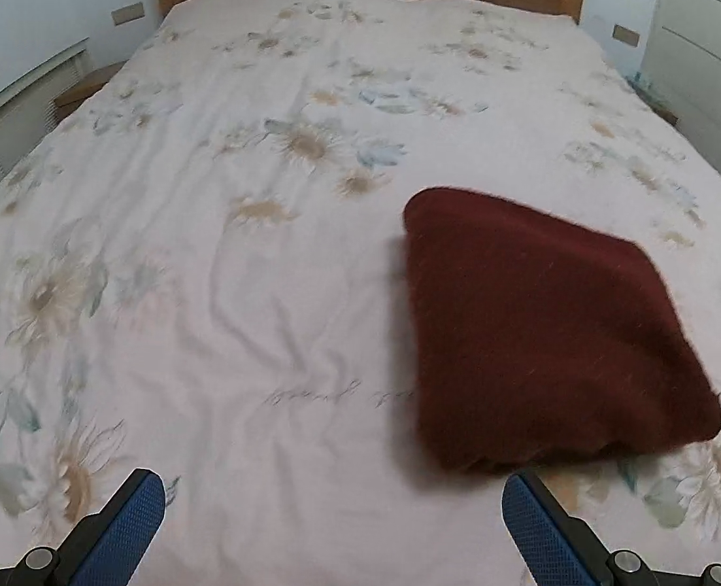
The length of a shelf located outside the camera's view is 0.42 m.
- For this image, determine the depth of the point at x=508, y=148. Answer in centimetres.
= 55.2
- which of the pale pink floral cover located at x=261, y=241 and the dark red knitted garment located at x=543, y=333 does the camera see from farther away
= pale pink floral cover
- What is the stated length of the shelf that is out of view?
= The stated length of the shelf is 0.42 m.
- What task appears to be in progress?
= Folding or handling a piece of fabric
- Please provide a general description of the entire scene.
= The photo shows a bed covered with pale, flower-patterned bedding, with a dark red piece of fabric lying on its right side. Two blue-padded gripper fingers extend into view at the bottom edge. Part of a wooden headboard and pale walls are visible in the background.
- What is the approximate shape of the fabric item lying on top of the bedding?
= Roughly rectangular, with rounded corners
